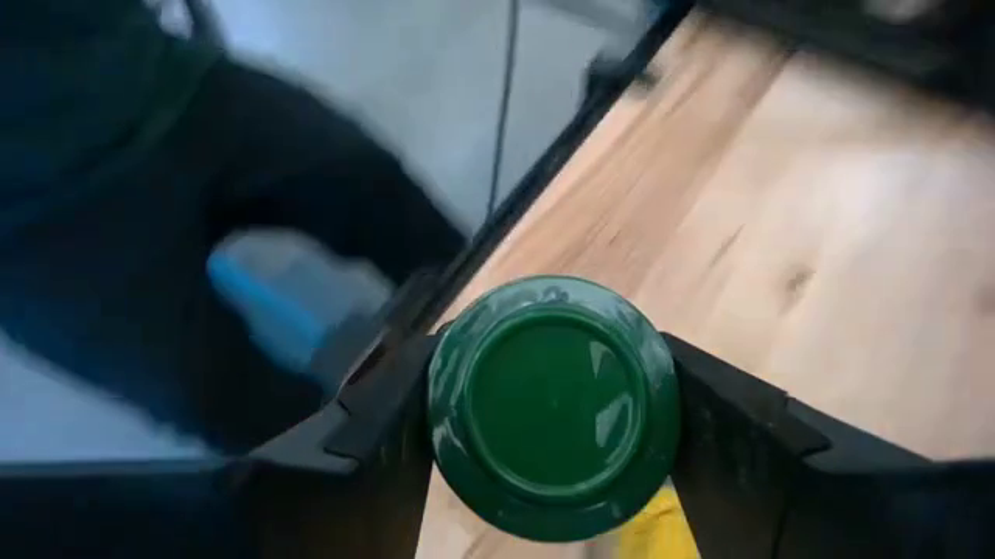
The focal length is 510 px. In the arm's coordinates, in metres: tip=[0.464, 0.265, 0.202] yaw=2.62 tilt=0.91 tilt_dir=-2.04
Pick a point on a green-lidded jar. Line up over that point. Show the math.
Green-lidded jar: pixel (554, 399)
Where the gripper would land: (544, 363)
Gap right in the picture ≈ 0.000 m
Gap up in the picture ≈ -0.016 m
Picture right, in the arm's axes = (cos(yaw), sin(yaw)) = (cos(2.62), sin(2.62)) = (-0.867, 0.498)
Picture up, in the arm's axes = (-sin(yaw), cos(yaw)) = (-0.498, -0.867)
Move = gap right · picture right + gap up · picture up = 0.000 · (-0.867, 0.498) + (-0.016) · (-0.498, -0.867) = (0.008, 0.014) m
Target = tip + move = (0.464, 0.265) + (0.008, 0.014) = (0.472, 0.279) m
Length of the move = √(0.008² + 0.014²) = 0.016 m
Already lined up (within 0.02 m)? 0.016 < 0.02, so yes
